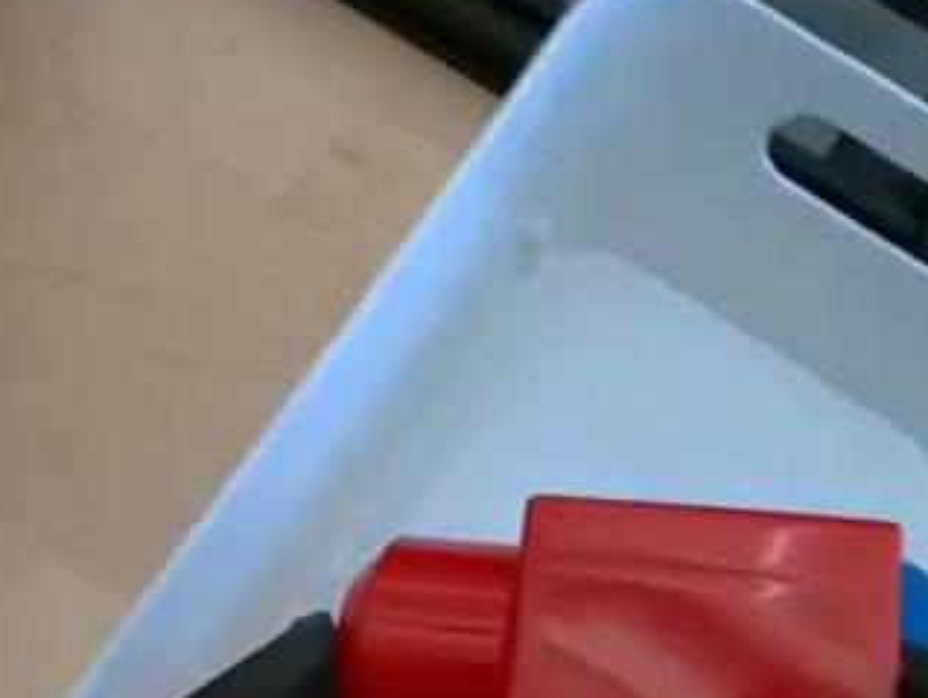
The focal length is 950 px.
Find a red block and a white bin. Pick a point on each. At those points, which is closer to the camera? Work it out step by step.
Red block: at (640, 664), depth ≈ 9.0 cm
White bin: at (646, 331), depth ≈ 24.0 cm
Compare the depths: 9.0 < 24.0
Answer: red block
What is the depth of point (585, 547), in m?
0.095
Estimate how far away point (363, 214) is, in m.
0.241
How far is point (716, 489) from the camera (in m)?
0.231
